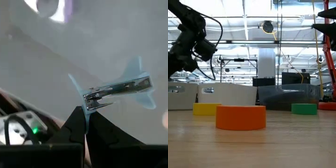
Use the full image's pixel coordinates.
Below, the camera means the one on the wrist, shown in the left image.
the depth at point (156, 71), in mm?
185 mm

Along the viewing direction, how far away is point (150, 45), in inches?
6.5 in

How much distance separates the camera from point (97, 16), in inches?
5.9 in

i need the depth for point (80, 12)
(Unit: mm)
149 mm

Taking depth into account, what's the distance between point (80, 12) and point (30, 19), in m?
0.054 m

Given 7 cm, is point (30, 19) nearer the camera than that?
No

